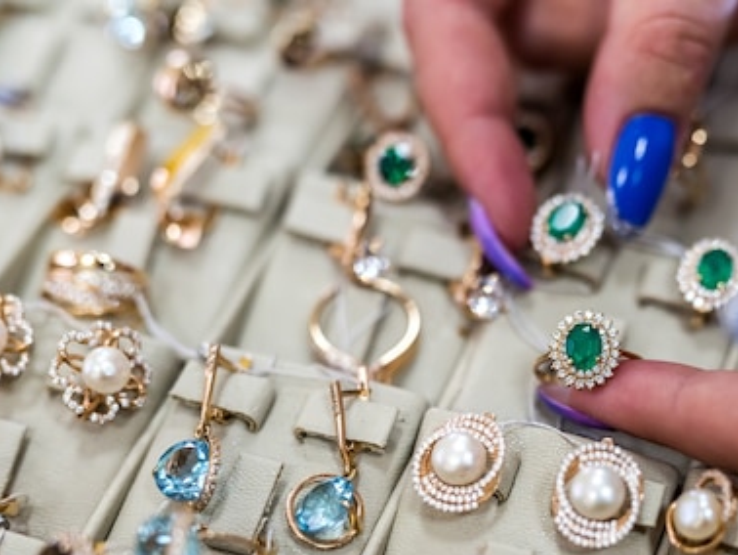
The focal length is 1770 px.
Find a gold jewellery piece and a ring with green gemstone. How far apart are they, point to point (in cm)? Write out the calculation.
Gold jewellery piece: at (196, 450), depth: about 27.5 cm
Ring with green gemstone: at (582, 352), depth: about 27.7 cm
Gap in the image plane: about 6.2 cm
Depth gap = 27.7 - 27.5 = 0.2 cm
Distance = sqrt(gap in the image plane^2 + depth gap^2) = sqrt(6.2^2 + 0.2^2) = 6.2 cm
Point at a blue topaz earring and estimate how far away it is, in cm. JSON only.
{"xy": [330, 491], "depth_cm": 27.3}
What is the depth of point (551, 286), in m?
0.300
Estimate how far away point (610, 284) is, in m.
0.299
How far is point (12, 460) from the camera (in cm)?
28.1
